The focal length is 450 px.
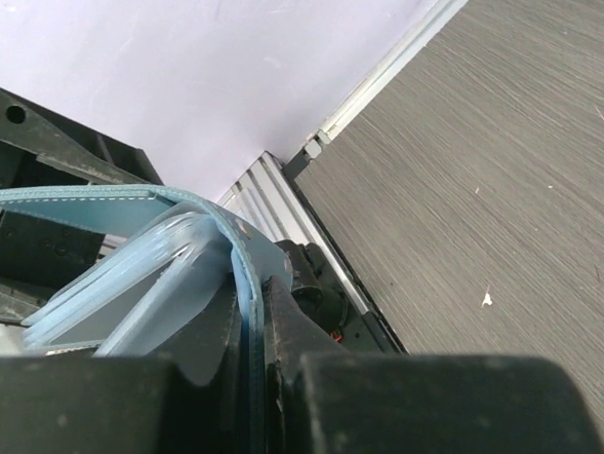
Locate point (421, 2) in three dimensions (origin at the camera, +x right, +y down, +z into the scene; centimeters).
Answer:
(17.8, -33.6, 68.2)

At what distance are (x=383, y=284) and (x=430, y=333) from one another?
80 millimetres

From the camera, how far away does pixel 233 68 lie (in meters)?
0.627

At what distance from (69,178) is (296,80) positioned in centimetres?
53.7

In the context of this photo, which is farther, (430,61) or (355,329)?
(430,61)

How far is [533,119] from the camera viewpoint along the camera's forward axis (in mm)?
493

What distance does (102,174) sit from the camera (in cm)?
16.8

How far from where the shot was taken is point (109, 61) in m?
0.546

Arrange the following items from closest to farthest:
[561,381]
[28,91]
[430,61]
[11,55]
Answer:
1. [561,381]
2. [11,55]
3. [28,91]
4. [430,61]

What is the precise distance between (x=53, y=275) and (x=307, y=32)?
1.791ft

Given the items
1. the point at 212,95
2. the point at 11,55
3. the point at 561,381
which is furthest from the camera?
the point at 212,95

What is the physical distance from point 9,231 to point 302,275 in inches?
11.68

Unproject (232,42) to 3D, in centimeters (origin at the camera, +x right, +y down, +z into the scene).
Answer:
(-9.6, -25.2, 60.0)

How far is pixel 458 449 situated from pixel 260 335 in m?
0.069

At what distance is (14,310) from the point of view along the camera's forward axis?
0.161 m

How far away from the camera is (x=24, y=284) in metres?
0.177

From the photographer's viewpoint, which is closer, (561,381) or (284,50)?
(561,381)

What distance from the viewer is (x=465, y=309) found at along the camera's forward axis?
468mm

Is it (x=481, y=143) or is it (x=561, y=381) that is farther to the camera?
(x=481, y=143)

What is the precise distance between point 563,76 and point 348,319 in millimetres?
349

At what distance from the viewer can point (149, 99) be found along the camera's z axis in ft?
1.986

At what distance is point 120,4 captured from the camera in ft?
1.666

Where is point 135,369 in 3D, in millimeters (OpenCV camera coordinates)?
(-13, 11, 32)
